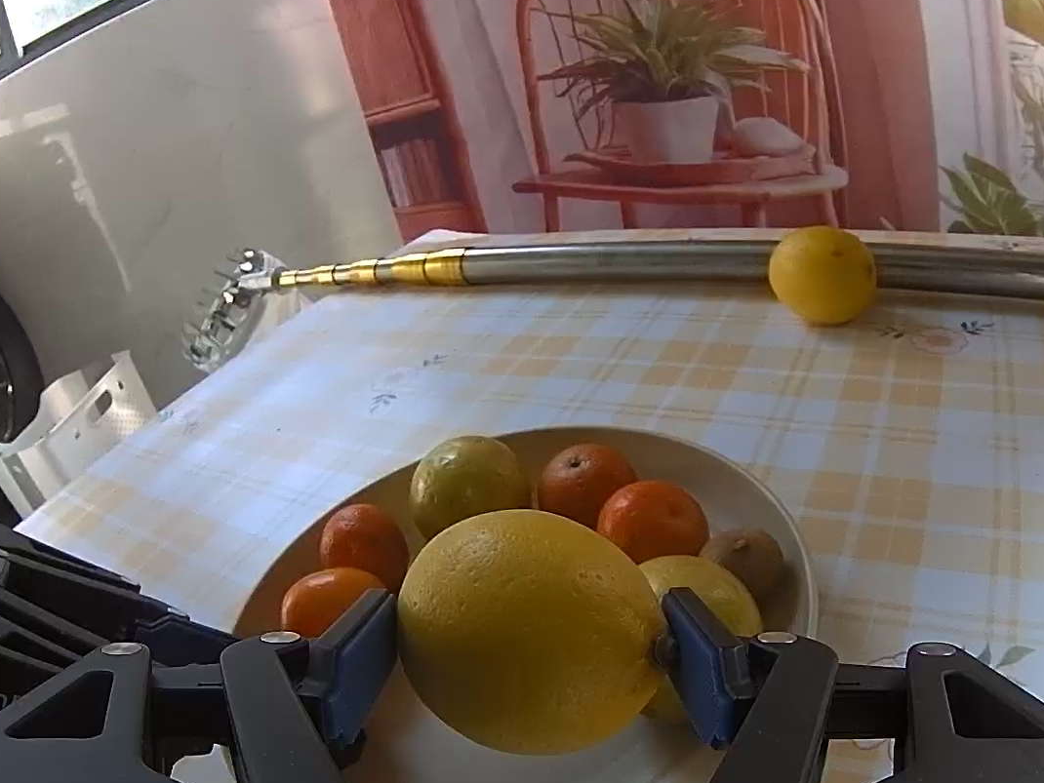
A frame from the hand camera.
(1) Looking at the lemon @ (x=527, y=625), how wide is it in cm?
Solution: Approx. 4.6 cm.
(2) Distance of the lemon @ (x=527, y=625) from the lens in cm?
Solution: Approx. 11.8 cm.
